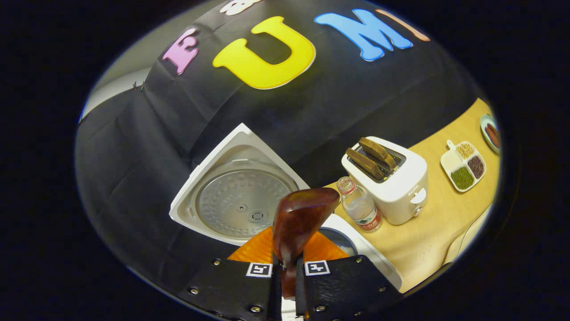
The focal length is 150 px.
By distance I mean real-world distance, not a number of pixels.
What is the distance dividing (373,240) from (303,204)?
1.091 ft

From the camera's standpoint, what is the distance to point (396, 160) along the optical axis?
21.4 centimetres

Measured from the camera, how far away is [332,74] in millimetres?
351

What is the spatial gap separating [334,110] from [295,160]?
251mm

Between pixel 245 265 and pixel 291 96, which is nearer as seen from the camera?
pixel 245 265

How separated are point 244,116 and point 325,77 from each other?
1.021ft

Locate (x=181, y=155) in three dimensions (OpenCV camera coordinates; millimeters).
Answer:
(-500, -43, 553)

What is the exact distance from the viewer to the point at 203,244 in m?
0.66

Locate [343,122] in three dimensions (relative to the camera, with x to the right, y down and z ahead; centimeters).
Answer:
(18.8, -15.5, 43.4)

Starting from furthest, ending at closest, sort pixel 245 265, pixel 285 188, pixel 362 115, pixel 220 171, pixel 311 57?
pixel 362 115 > pixel 311 57 > pixel 285 188 > pixel 220 171 > pixel 245 265

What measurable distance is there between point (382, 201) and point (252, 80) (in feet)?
1.62

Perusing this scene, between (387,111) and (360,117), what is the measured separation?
11.1cm

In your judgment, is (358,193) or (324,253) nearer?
(324,253)

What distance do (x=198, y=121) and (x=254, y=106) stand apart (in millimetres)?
272

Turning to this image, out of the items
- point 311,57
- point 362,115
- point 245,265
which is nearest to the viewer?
point 245,265

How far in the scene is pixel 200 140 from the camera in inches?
20.96

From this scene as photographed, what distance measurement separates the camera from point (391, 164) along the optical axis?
0.673ft

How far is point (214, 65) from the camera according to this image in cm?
34.6

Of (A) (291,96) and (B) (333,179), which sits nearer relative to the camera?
(A) (291,96)

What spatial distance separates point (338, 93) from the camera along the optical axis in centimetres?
38.5

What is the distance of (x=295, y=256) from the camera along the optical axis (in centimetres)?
8.1

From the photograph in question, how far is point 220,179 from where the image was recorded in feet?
0.59

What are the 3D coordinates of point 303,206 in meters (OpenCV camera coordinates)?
(0.008, 0.023, 0.066)
